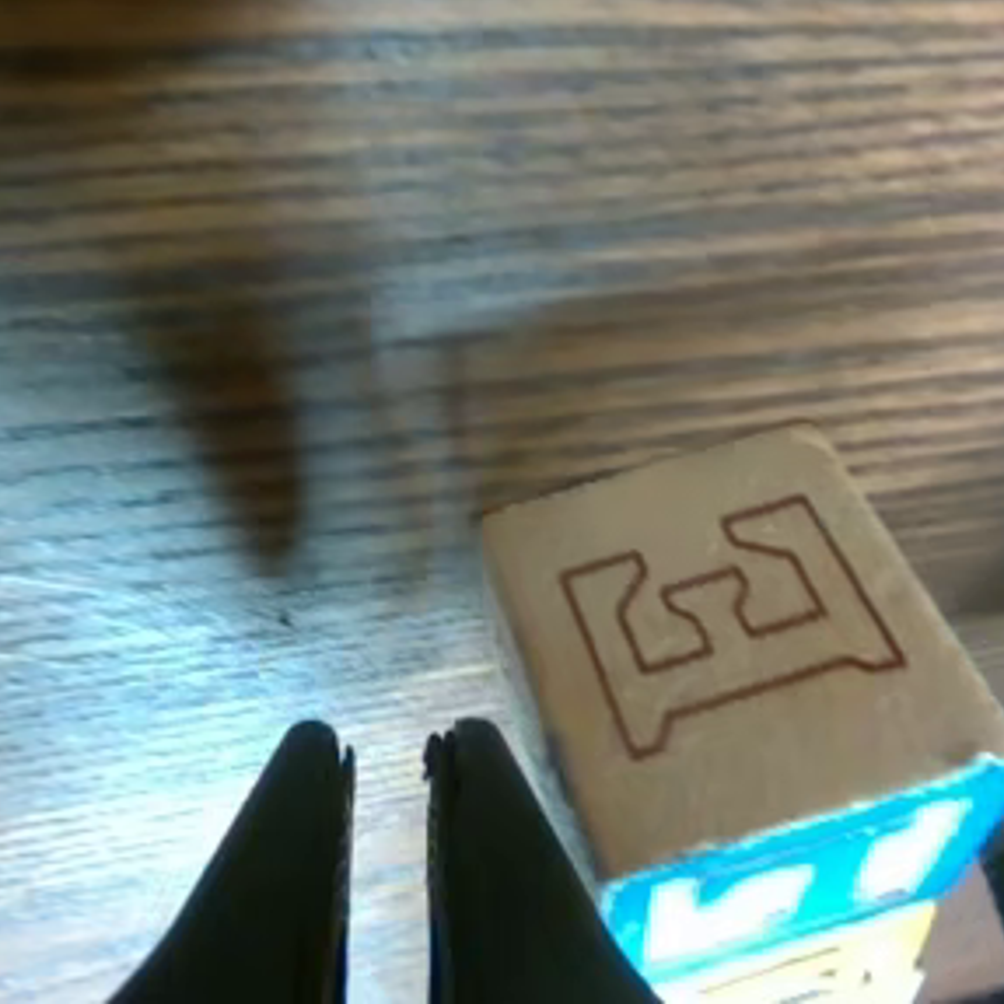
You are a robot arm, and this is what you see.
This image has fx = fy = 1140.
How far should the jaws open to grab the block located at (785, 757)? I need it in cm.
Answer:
3.1cm
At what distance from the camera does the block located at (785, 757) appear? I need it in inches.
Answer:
3.1in
